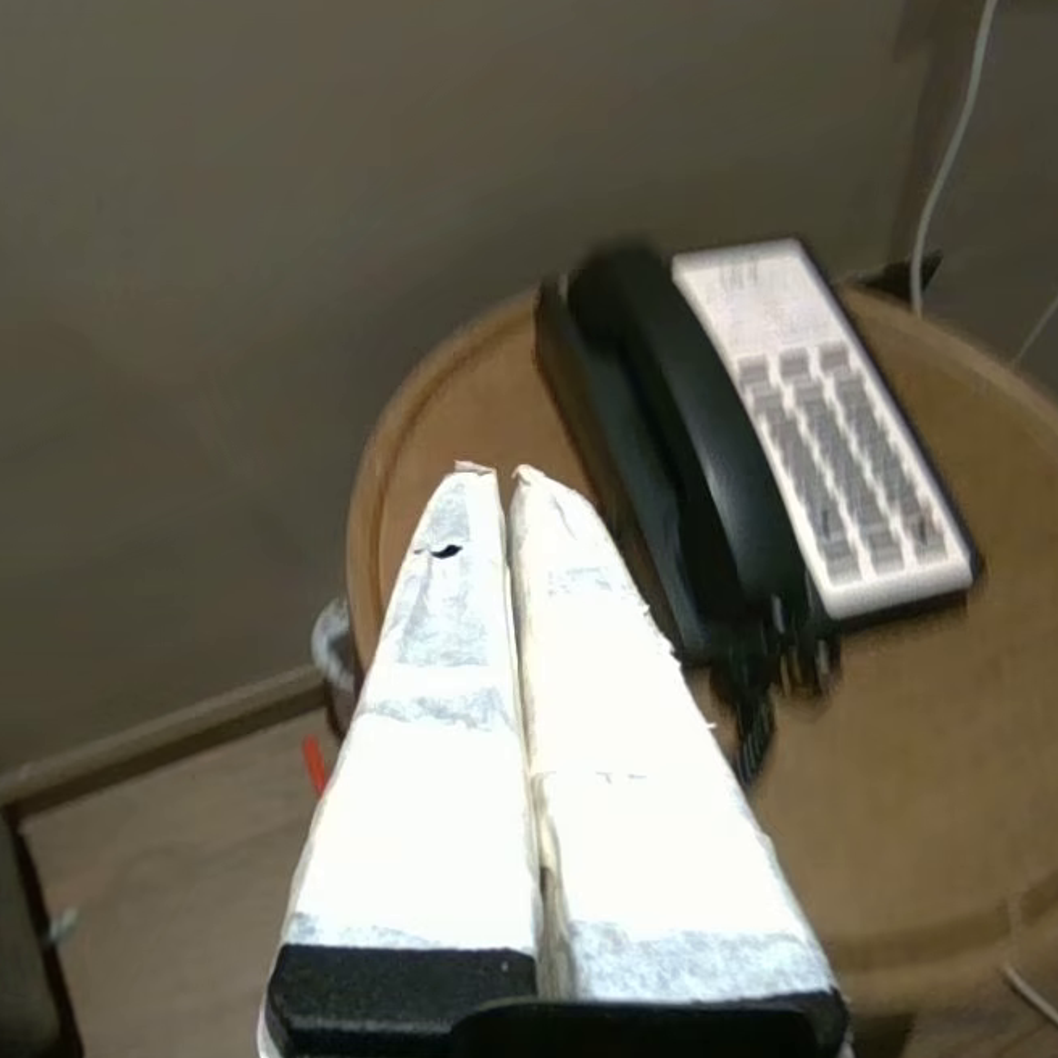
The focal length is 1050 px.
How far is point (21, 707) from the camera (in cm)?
92.0
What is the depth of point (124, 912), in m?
1.007
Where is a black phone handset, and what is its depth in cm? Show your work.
Pixel: (634, 316)
Opposite edges: (613, 246), (772, 686)
Apparent span = sqrt((772 - 613)**2 + (686 - 246)**2) = 468 px
Physical span ~ 22.0 cm
Distance from the camera = focal length * physical span / apparent span = 1050 * 22.0 / 468 = 49.4 cm
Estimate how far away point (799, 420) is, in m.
0.493
